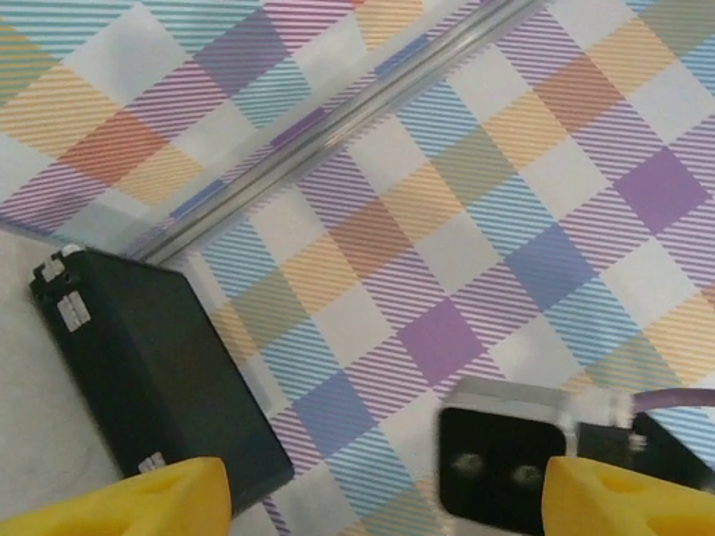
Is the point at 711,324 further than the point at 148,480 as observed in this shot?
Yes

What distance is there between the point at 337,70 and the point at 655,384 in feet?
1.87

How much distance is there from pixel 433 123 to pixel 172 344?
0.47 metres

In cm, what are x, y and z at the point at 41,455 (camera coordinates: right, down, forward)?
(-24.2, 14.4, 42.3)

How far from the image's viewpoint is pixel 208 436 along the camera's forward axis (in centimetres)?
51.7

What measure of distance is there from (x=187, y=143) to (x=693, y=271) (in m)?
0.65

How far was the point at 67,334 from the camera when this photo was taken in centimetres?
51.1

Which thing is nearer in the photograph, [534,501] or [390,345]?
[534,501]

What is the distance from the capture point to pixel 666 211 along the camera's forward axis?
0.70 meters

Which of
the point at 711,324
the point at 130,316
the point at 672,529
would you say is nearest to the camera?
the point at 672,529

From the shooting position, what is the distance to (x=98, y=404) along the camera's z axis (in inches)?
19.46

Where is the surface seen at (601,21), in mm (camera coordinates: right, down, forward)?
(346, -349, 765)

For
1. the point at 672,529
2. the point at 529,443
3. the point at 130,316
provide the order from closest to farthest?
the point at 672,529 → the point at 529,443 → the point at 130,316

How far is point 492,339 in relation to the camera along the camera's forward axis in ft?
2.36

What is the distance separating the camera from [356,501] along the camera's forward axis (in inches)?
28.09

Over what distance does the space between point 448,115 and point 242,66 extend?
310 mm

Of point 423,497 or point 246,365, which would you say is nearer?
point 423,497

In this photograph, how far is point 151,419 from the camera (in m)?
0.48

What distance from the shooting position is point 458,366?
72.1cm

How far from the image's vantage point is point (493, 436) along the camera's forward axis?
0.16 m

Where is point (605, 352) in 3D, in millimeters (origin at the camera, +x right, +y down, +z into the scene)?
(318, 109, 686)

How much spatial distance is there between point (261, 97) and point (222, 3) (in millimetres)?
156

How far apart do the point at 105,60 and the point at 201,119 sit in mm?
152
